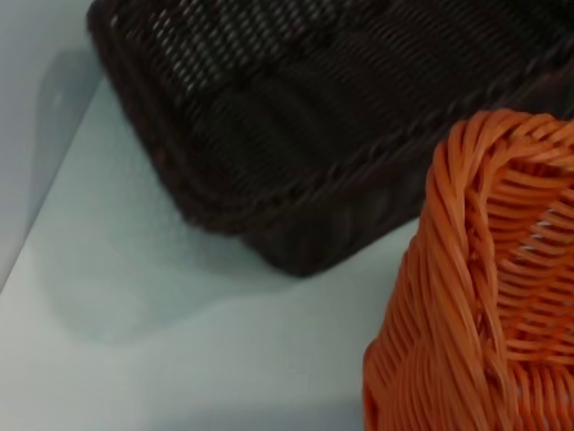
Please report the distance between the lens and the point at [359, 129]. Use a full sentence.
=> The photo places the point at [359, 129] at a depth of 46.1cm.
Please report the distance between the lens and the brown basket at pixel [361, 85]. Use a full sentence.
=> The photo places the brown basket at pixel [361, 85] at a depth of 47.6cm.
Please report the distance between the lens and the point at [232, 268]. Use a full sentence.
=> The photo places the point at [232, 268] at a depth of 44.3cm.
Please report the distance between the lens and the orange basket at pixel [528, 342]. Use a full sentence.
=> The photo places the orange basket at pixel [528, 342] at a depth of 36.9cm.
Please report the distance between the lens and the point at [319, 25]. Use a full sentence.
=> The photo places the point at [319, 25] at a depth of 49.6cm.
